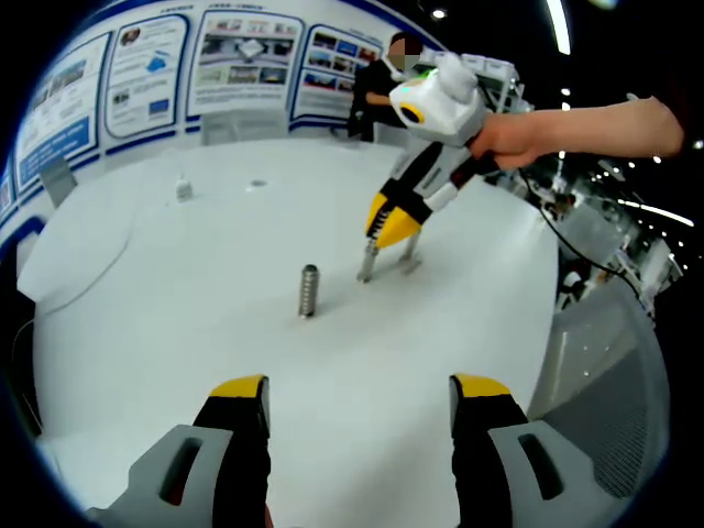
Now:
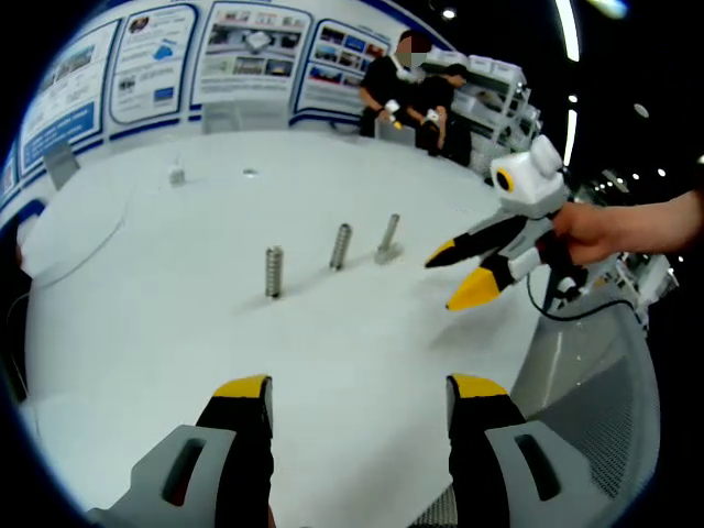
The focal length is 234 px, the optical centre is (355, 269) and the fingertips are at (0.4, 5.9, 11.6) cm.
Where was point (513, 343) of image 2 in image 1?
[528, 343]
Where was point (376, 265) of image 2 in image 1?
[402, 275]
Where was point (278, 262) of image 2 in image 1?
[315, 282]
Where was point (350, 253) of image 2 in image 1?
[376, 264]
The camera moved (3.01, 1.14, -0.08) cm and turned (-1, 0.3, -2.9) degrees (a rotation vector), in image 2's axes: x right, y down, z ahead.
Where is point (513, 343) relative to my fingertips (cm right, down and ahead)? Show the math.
Same point in image 1: (528, 343)
Lens distortion: too large to triangulate
Depth by eye ≈ 24.8 cm
Right of the camera ≈ 20.9 cm
Down from the camera ≈ 9.9 cm
From the fingertips = (right, down, depth) - fingertips = (20.9, 9.9, 24.8) - (0.4, 5.9, 11.6) = (20.5, 4.0, 13.2) cm
Between the fingers? no
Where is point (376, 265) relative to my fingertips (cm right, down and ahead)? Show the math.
Same point in image 1: (402, 275)
Lens distortion: small
Corrected for the turn = (402, 275) rotated by (1, -0.3, 2.9) degrees = (400, 273)
Parallax in x = 400 - 376 = 24 px
Pixels from centre = 400 - 355 = 45 px
Depth = (focal length × move right - pixels from centre × move ahead) / parallax = (234 × 3.01 - 45 × (-0.08)) / 24 = (704.34 - (-3.6)) / 24 = 707.94 / 24 = 29.5 cm
Right of the camera = (x - centre x) × depth / focal length = (376 - 355) × 29.5 / 234 = 2.6 cm
Down from the camera = (y - centre y) × depth / focal length = (265 - 269) × 29.5 / 234 = -0.5 cm
From the fingertips = (right, down, depth) - fingertips = (2.6, -0.5, 29.5) - (0.4, 5.9, 11.6) = (2.2, -6.4, 17.9) cm
Between the fingers? no
